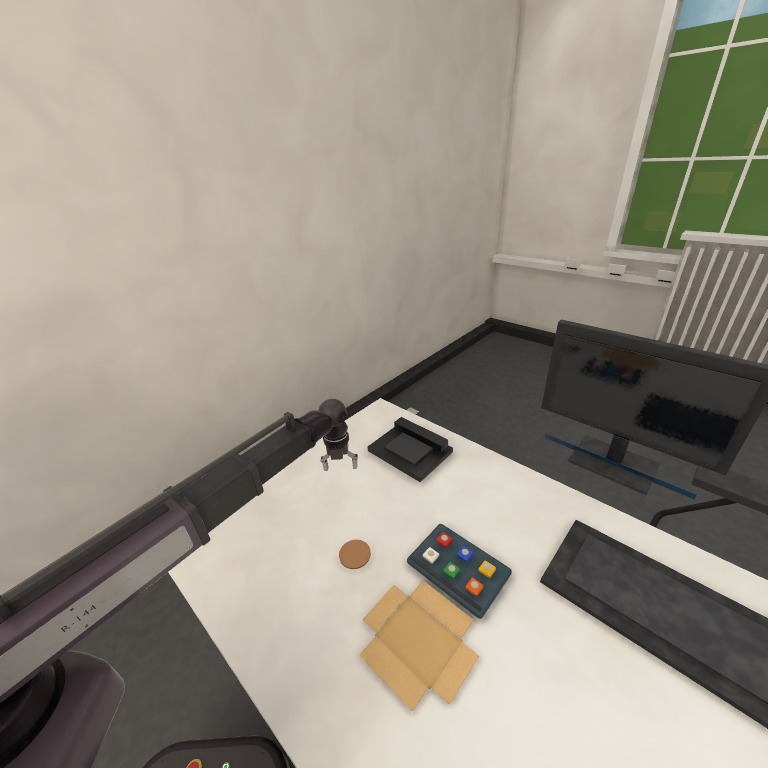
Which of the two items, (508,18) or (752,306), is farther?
(508,18)

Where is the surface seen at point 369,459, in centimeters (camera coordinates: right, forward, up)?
(-5.9, 157.8, -31.0)

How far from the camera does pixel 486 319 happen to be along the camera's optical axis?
443.7 centimetres

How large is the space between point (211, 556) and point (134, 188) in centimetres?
152.4

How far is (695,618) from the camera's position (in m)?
0.977

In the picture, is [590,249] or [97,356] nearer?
[97,356]

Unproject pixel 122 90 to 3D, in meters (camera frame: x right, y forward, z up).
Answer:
(-1.022, 1.504, 1.147)

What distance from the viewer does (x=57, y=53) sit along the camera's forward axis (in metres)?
1.348

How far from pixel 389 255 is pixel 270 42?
1.387 m

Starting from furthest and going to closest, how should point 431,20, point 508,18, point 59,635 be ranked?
point 508,18 > point 431,20 > point 59,635

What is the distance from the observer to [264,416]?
2528 mm

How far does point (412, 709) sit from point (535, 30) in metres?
4.373

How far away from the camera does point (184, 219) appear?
1.809 m

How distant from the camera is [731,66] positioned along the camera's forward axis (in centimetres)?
244.0

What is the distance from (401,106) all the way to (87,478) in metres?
2.845

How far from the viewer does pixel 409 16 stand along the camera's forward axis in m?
2.360

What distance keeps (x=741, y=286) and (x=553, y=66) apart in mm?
2242

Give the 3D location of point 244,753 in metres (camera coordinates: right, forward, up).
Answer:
(-0.434, 1.196, -1.149)

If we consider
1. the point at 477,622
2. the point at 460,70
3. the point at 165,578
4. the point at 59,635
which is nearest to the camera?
the point at 59,635

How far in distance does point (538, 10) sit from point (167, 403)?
13.067 ft

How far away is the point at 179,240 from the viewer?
1.822 m

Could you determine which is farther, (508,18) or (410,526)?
(508,18)

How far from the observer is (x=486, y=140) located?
131.45 inches
